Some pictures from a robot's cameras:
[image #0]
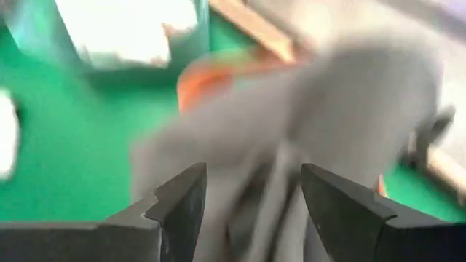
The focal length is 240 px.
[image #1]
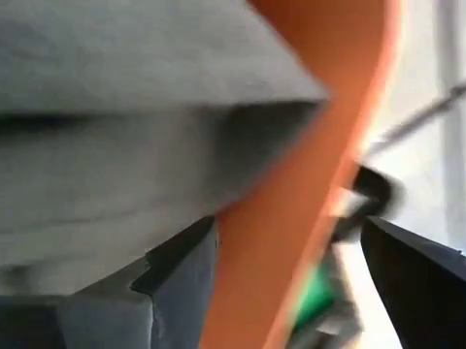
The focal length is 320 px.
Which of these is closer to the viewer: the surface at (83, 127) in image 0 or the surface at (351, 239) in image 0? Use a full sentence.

Of the surface at (83, 127) in image 0 and the surface at (351, 239) in image 0, the one in front from the camera's view is the surface at (351, 239) in image 0.

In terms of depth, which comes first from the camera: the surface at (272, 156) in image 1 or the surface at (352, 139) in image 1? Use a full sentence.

Of the surface at (272, 156) in image 1 and the surface at (352, 139) in image 1, the camera is closer to the surface at (352, 139) in image 1.

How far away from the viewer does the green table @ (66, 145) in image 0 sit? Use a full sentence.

The green table @ (66, 145) in image 0 is at a depth of 39.6 cm.

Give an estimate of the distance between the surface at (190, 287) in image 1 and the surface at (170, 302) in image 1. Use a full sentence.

A straight line from the surface at (190, 287) in image 1 to the surface at (170, 302) in image 1 would be 1.1 cm long.

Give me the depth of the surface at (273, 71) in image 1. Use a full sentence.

The surface at (273, 71) in image 1 sits 13.8 cm from the camera.

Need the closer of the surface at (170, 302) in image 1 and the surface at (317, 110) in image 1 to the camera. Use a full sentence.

Between the surface at (170, 302) in image 1 and the surface at (317, 110) in image 1, the one that comes first in depth is the surface at (170, 302) in image 1.

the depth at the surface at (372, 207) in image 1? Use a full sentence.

The camera depth at the surface at (372, 207) in image 1 is 27.0 cm.

